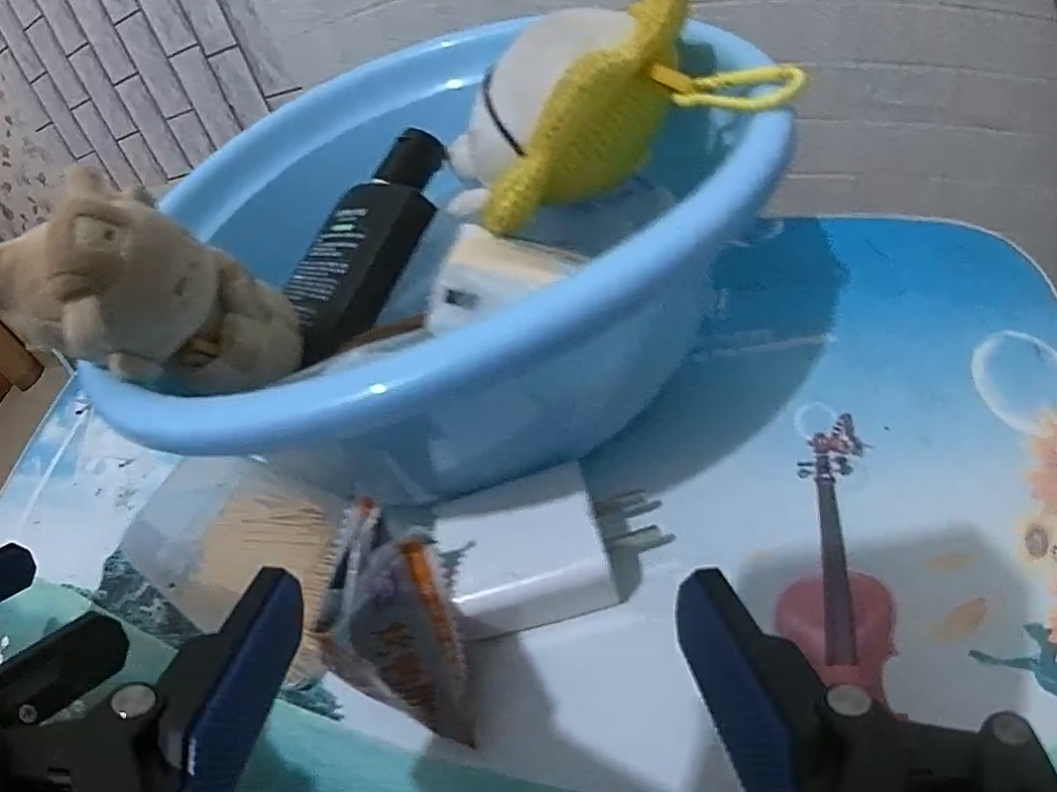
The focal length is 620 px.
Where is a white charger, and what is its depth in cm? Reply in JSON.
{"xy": [527, 550], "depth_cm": 16.0}
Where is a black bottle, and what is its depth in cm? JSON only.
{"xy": [348, 273], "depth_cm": 23.1}
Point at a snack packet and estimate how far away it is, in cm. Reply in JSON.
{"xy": [387, 628], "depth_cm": 14.3}
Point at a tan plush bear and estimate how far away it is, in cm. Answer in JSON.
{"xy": [113, 286], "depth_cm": 13.0}
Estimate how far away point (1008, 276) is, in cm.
19.3
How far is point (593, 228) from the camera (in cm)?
21.5
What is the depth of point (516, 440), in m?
0.164
